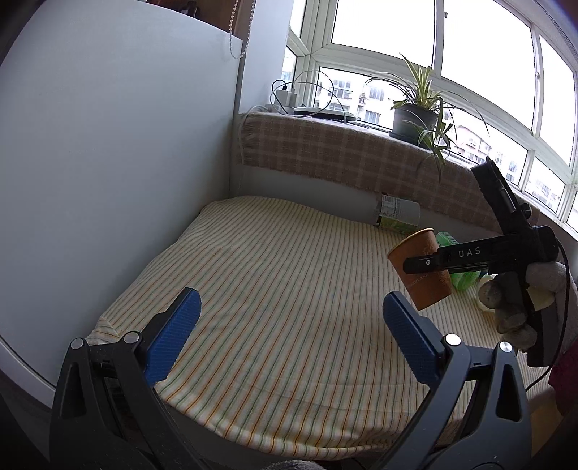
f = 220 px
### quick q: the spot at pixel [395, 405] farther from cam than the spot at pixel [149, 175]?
No

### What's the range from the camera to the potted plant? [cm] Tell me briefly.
Around 48.4 cm.

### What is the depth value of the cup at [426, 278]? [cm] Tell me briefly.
21.4 cm.

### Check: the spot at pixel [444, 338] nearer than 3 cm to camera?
No

